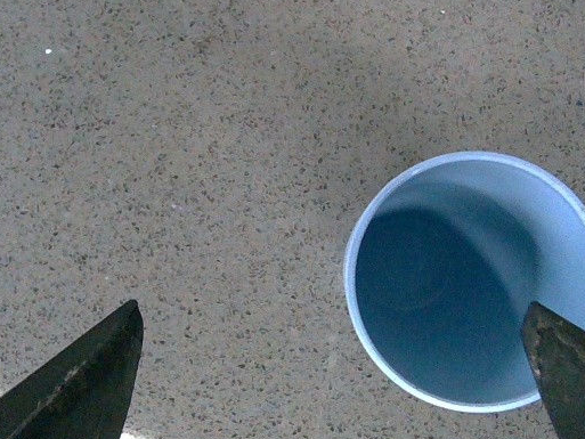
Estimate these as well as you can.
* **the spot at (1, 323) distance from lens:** 24.0 centimetres
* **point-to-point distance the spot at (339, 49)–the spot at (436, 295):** 14.5 centimetres
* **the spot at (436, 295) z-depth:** 23.9 centimetres
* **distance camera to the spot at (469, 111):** 25.1 centimetres
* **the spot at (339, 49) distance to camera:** 25.5 centimetres
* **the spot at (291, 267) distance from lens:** 24.2 centimetres
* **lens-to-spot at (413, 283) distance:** 24.0 centimetres
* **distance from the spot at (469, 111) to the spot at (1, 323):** 27.9 centimetres
